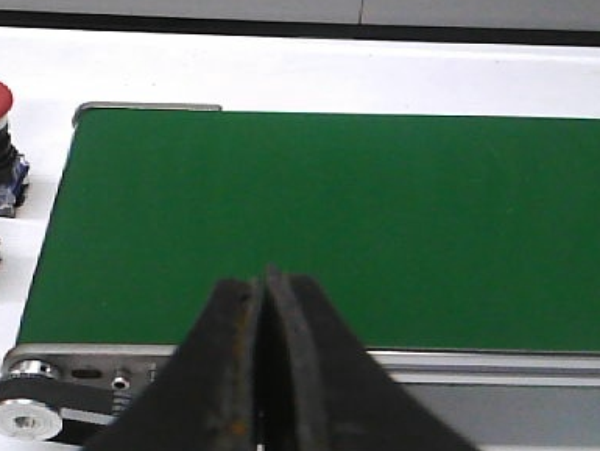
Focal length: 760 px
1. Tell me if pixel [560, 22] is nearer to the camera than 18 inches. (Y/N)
N.
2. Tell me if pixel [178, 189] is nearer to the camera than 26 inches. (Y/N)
Y.
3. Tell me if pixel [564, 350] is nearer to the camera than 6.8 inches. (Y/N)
N.
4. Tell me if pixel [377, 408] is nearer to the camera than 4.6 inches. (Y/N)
Y.
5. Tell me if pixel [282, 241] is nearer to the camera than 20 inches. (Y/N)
Y.
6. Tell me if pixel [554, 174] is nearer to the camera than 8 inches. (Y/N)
N.
